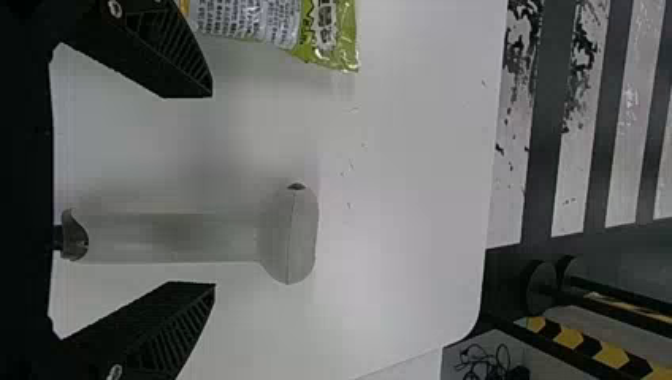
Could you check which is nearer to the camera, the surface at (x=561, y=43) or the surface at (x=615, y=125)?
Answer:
the surface at (x=561, y=43)
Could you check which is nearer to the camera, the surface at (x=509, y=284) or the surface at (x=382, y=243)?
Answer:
the surface at (x=382, y=243)
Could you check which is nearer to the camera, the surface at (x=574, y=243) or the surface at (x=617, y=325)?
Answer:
the surface at (x=617, y=325)
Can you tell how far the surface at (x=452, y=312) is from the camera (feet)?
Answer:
approx. 1.4 ft
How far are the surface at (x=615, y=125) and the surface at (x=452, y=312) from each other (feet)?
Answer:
approx. 8.6 ft
